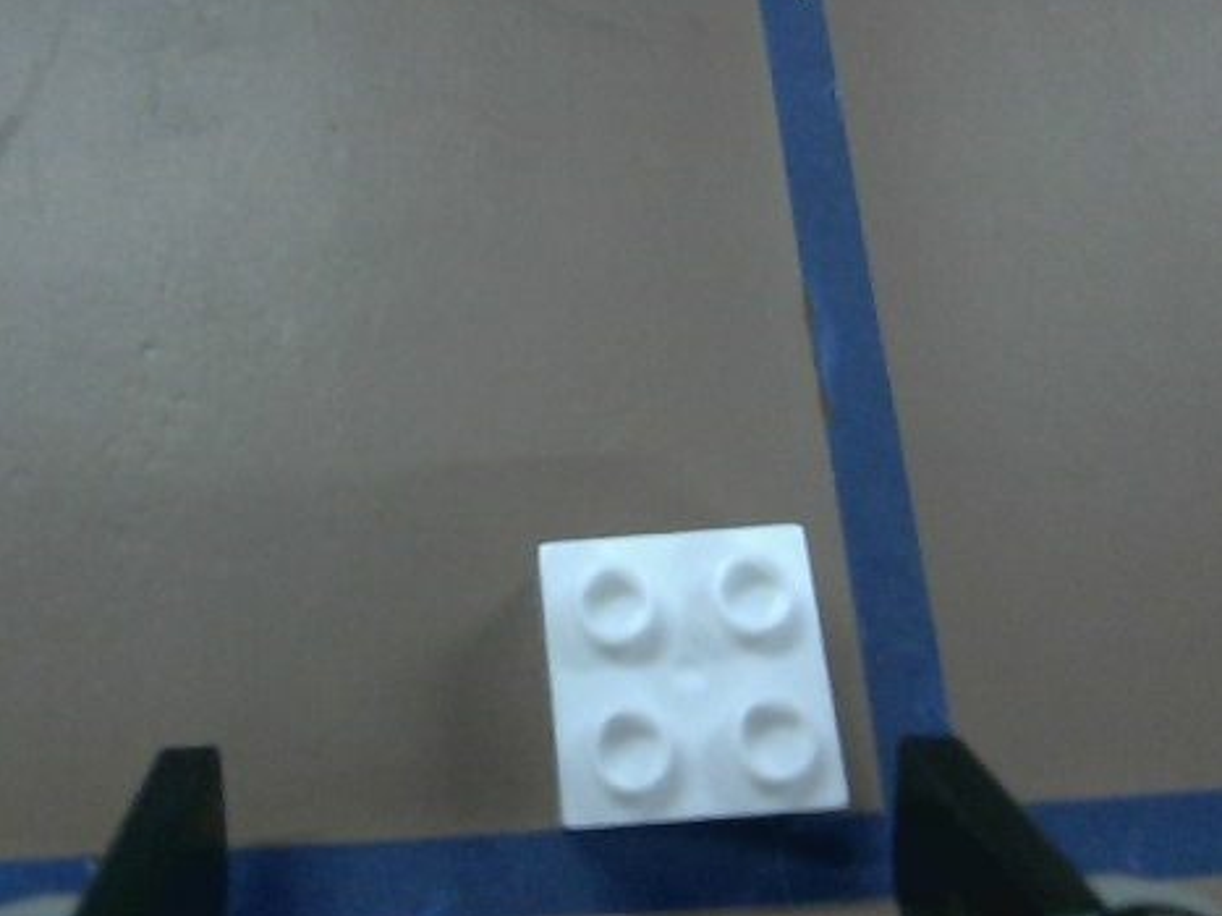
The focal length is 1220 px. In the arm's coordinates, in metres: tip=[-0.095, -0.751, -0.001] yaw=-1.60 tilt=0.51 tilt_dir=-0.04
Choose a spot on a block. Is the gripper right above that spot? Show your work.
Block: pixel (694, 705)
Where the gripper would land: (552, 783)
Error right in the image ≈ 0.015 m
Error up in the image ≈ 0.007 m
Image right, in the arm's axes = (cos(yaw), sin(yaw)) = (cos(-1.60), sin(-1.60)) = (-0.029, -1.000)
Image up, in the arm's axes = (-sin(yaw), cos(yaw)) = (1.000, -0.029)
Move = error right × image right + error up × image up = 0.015 × (-0.029, -1.000) + 0.007 × (1.000, -0.029) = (0.007, -0.015) m
Goal = tip + move = (-0.095, -0.751) + (0.007, -0.015) = (-0.088, -0.766) m
Distance to move = √(0.007² + (-0.015)²) = 0.017 m
Lined up (within 0.02 m)? 0.017 < 0.02, so yes
